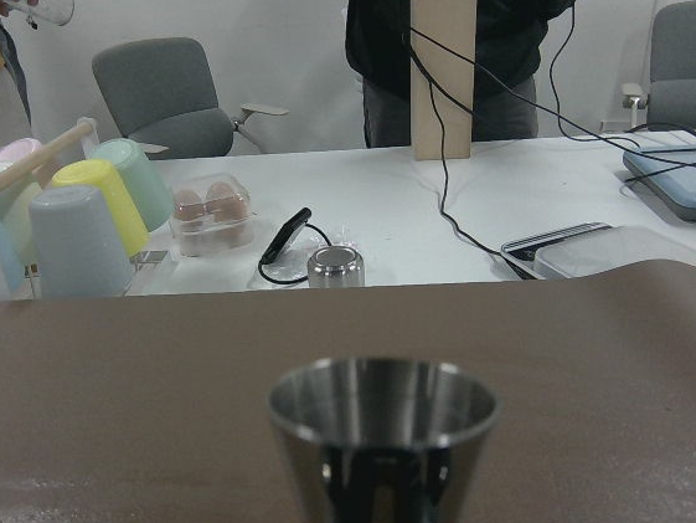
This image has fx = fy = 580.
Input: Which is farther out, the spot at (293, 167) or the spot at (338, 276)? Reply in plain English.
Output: The spot at (293, 167) is the farther one.
